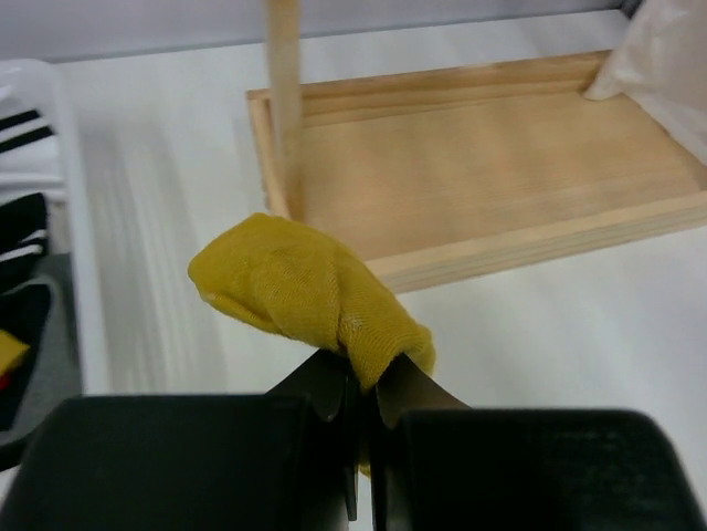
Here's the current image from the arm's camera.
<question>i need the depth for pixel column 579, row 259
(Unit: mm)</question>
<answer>437</answer>
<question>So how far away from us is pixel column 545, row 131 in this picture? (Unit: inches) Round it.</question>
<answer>20</answer>
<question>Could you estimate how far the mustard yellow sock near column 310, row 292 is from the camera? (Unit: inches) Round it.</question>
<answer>4</answer>
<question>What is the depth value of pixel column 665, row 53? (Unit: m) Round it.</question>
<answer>0.49</answer>
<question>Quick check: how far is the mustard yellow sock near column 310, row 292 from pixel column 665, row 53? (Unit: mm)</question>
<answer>582</answer>
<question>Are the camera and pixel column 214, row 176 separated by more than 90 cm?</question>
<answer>no</answer>
